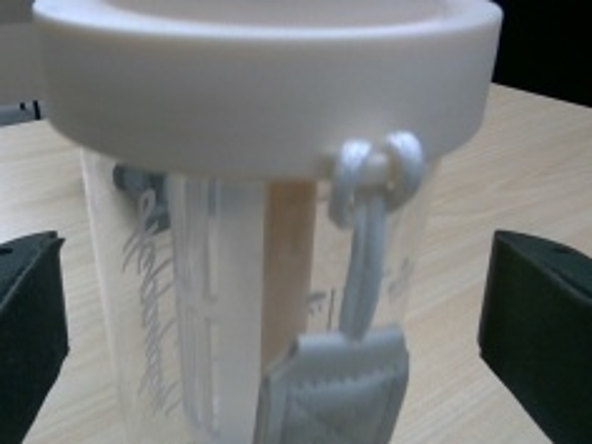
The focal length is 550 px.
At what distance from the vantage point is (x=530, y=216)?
414 millimetres

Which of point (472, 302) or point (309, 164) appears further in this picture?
point (472, 302)

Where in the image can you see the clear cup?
(264, 232)

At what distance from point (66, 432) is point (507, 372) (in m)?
0.18

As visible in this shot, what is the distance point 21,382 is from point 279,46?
6.1 cm

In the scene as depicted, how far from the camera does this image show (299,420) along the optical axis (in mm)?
93

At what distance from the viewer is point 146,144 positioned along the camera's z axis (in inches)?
3.07

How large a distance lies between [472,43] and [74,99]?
0.06m

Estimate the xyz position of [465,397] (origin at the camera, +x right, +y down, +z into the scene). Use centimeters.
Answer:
(7.4, 7.7, 25.0)

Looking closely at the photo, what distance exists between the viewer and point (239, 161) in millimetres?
76

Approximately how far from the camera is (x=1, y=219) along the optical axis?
34.9 cm

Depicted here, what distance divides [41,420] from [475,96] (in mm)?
207

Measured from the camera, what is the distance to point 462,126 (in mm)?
88

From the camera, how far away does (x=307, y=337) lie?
0.09 metres

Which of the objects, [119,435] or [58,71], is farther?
[119,435]

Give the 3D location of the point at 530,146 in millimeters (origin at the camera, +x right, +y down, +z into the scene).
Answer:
(222, -72, 549)

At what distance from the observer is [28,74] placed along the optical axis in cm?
160.0

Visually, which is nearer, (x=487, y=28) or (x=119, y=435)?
(x=487, y=28)
